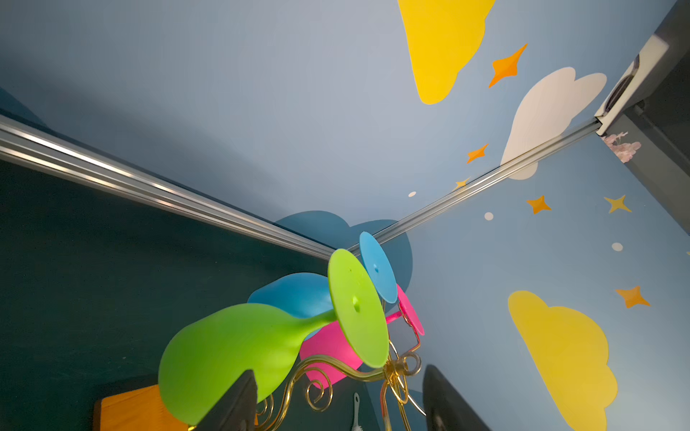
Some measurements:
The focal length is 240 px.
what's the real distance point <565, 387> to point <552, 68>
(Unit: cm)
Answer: ~71.8 cm
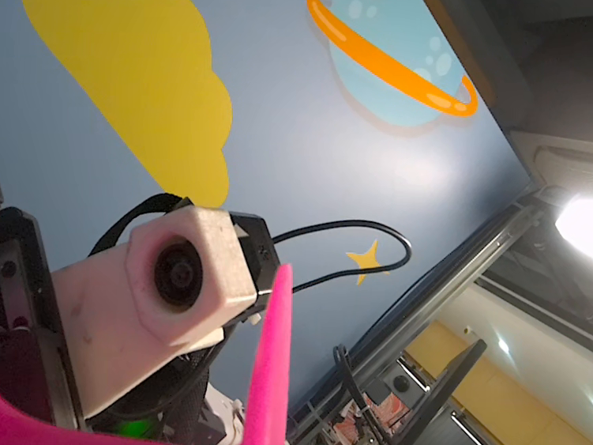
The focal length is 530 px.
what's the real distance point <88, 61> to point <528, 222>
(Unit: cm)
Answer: ~68.5 cm
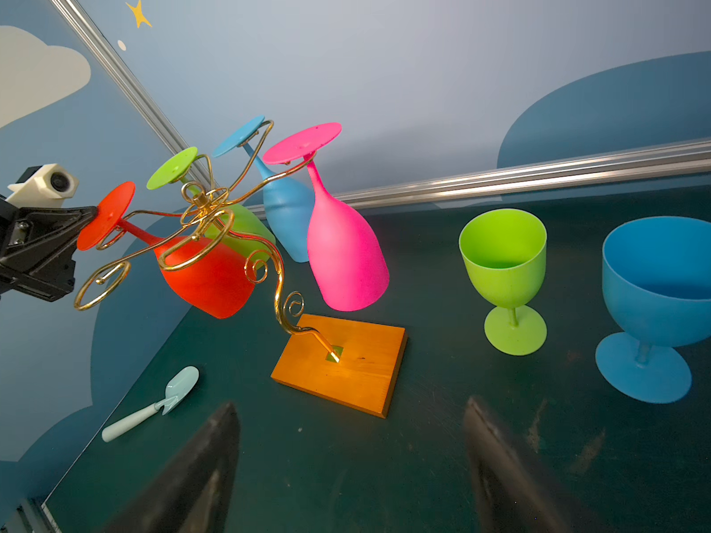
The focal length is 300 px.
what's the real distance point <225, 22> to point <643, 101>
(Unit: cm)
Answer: ~67.7 cm
